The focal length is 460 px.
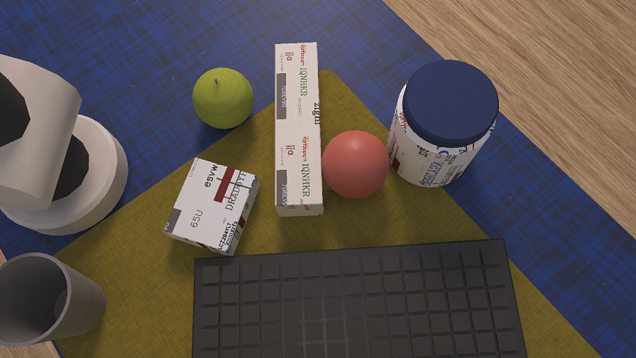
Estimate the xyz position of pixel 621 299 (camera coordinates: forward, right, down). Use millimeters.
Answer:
(441, 289, 114)

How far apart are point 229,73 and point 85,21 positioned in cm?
23.6

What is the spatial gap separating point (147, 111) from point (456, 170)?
1.121 feet

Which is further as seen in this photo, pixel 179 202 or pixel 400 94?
pixel 179 202

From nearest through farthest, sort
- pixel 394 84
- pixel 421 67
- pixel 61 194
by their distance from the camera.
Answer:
pixel 421 67
pixel 61 194
pixel 394 84

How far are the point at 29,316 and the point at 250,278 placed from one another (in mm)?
197

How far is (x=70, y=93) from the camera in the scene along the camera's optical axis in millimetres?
408

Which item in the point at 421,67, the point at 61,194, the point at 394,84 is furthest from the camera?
the point at 394,84

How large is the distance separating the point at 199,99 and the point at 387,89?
20.9 centimetres

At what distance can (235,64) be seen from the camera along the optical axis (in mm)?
543

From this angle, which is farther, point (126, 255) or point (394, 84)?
point (394, 84)

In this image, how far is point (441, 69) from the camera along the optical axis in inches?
15.80

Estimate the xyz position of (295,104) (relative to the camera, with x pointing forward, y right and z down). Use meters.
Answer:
(0.474, -0.023, -0.077)

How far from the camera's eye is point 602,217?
0.47 metres

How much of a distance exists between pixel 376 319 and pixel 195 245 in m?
0.19

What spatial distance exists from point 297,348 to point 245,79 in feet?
0.88

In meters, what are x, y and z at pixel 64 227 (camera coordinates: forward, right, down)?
(0.454, -0.248, 0.048)

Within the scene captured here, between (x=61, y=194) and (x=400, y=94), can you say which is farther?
(x=61, y=194)

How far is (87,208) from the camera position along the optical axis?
1.483 ft

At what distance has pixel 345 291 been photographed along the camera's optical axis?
1.417 feet

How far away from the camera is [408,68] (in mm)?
534

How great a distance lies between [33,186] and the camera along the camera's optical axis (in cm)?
37.1

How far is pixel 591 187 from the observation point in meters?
1.24
